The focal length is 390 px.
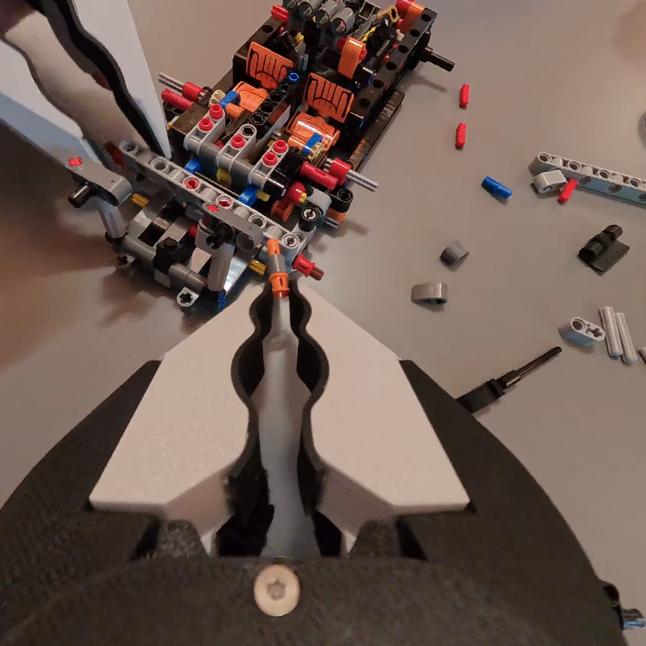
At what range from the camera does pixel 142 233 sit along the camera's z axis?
156 mm

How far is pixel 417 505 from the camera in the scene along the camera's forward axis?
0.066 meters

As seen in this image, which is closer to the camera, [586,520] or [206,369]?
[206,369]

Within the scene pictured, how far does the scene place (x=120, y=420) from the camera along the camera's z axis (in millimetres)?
74

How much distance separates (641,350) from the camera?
7.55 inches

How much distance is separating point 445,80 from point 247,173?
161mm

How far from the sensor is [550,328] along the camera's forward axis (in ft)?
0.628

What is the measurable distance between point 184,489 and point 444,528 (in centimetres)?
4.2

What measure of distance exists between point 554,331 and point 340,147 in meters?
0.136

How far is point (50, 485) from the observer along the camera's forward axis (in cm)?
6.1

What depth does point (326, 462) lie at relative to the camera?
71 millimetres

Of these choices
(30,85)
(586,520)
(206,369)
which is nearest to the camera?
(206,369)

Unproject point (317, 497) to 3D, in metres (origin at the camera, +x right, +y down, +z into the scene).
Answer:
(-0.002, 0.034, 0.075)

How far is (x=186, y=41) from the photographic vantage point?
0.227m

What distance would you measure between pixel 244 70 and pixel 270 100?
1.20 inches

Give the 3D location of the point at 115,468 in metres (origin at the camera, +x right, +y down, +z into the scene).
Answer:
(-0.037, 0.026, 0.065)

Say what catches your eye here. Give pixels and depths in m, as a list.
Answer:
- half-built lego chassis [285, 141]: 0.177 m
- small orange-and-grey pin [276, 269]: 0.143 m
